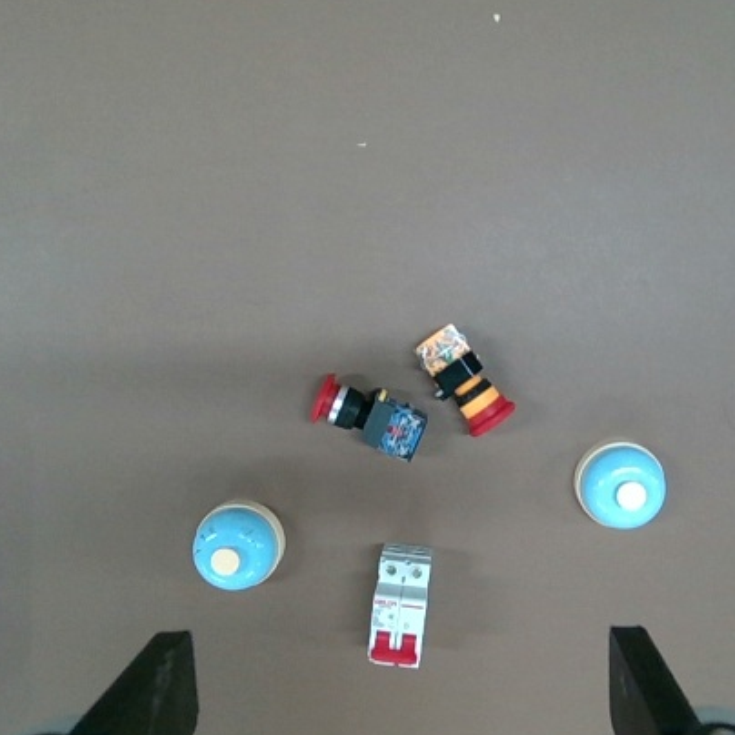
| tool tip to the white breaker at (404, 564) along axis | 31.3 cm. |
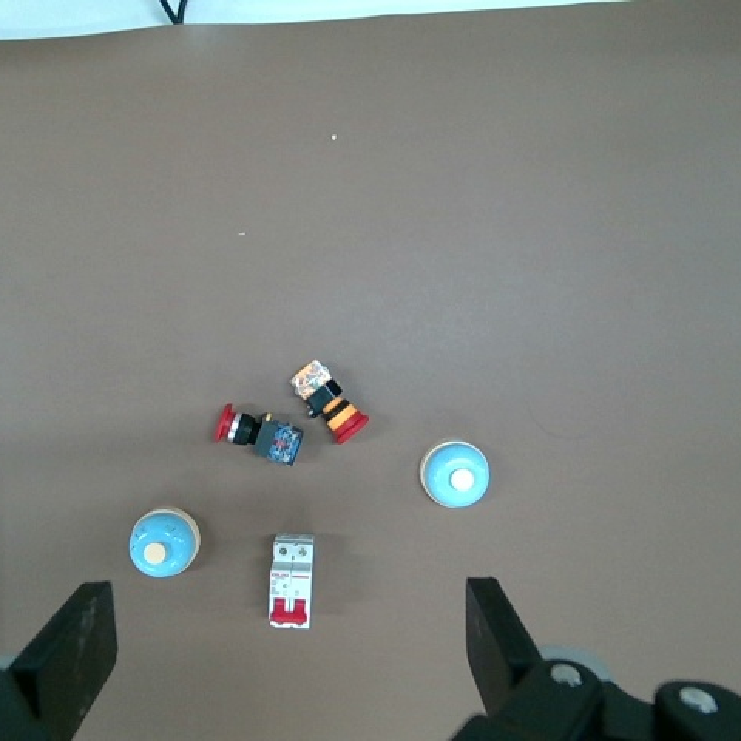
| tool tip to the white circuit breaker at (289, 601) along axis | 33.0 cm. |
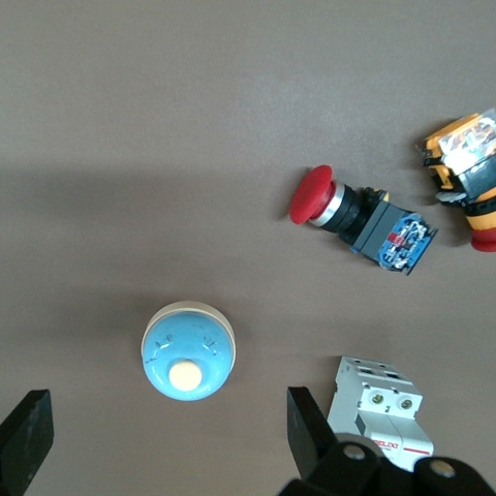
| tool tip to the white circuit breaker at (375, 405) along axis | 7.0 cm. |
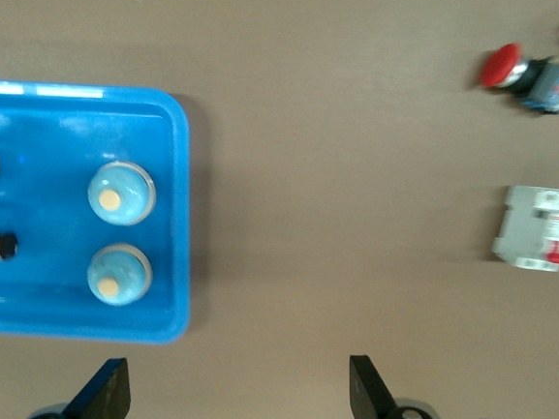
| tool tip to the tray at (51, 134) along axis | 22.9 cm. |
